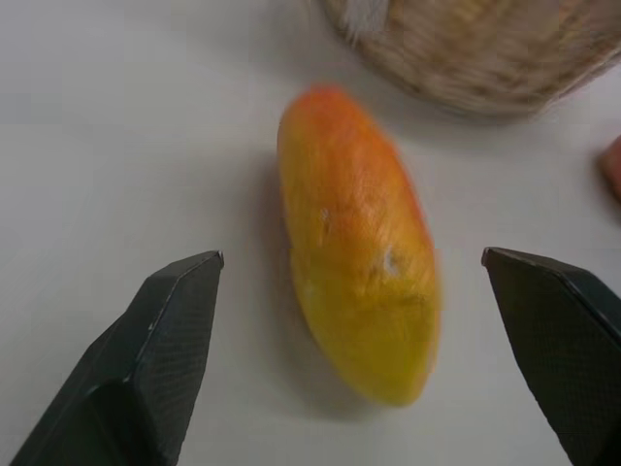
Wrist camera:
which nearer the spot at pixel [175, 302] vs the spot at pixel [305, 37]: spot at pixel [175, 302]
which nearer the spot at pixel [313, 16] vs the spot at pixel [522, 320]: spot at pixel [522, 320]
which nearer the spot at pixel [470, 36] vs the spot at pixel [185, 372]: spot at pixel [185, 372]
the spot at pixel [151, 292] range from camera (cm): 7.0
